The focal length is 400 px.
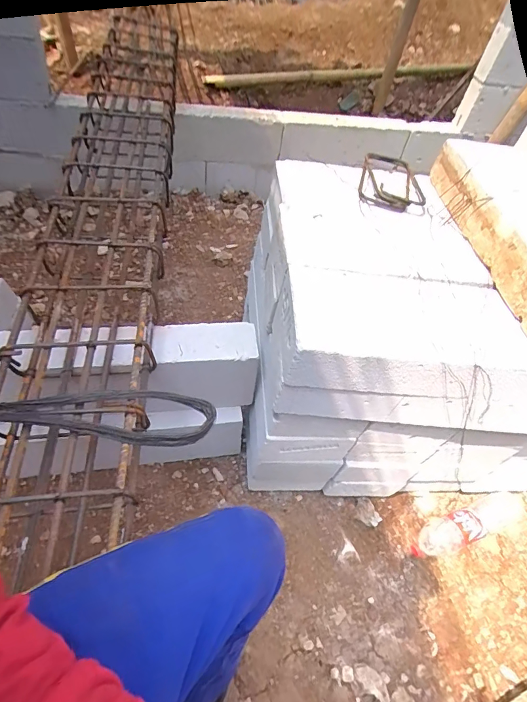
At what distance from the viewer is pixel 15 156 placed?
1.455m

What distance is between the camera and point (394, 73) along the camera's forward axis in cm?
185.9

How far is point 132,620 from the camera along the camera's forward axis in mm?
447

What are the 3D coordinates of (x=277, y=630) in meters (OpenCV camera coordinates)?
(0.031, 0.614, 0.887)

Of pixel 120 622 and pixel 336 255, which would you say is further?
pixel 336 255

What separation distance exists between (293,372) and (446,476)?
0.625m

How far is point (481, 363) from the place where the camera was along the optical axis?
639 mm

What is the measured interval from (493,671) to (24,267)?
1.843 metres

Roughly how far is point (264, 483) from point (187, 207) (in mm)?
1214

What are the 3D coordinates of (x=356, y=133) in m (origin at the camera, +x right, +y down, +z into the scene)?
(0.358, -0.834, 1.549)

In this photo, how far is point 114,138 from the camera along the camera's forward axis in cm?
100.4

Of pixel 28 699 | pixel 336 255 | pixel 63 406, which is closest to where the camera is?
pixel 28 699

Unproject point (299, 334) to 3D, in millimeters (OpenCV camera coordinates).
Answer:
(55, -25, 605)

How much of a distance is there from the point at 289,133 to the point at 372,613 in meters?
1.519

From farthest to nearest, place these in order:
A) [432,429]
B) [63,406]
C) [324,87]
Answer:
[324,87]
[432,429]
[63,406]

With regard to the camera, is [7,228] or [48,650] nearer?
[48,650]

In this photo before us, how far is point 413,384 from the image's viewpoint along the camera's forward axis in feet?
2.182

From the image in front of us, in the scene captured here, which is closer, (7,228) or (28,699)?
(28,699)

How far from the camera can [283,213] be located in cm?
78.3

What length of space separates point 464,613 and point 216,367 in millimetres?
838

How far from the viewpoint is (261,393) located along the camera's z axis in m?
0.916

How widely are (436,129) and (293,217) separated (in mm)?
1223

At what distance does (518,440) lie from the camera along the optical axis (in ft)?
2.839
